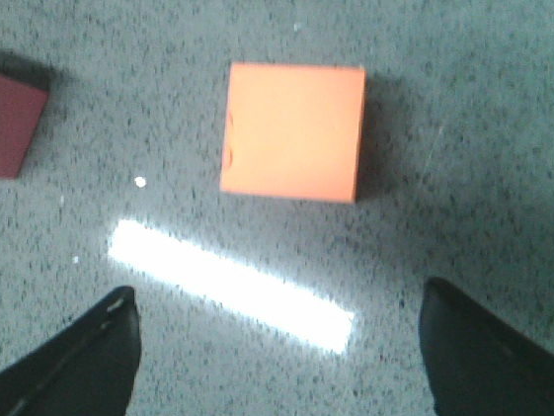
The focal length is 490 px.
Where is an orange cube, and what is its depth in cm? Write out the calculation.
Location: (293, 116)
Edges: (226, 124), (359, 136)
Apparent size = √((359 - 226)² + (136 - 124)²) = 134 px
Actual size ≈ 6.1 cm
Depth = focal length × actual size / apparent size = 490 × 6.1 / 134 = 22.3 cm
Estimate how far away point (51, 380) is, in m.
0.076
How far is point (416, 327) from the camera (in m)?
0.262
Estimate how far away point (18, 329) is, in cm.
30.1
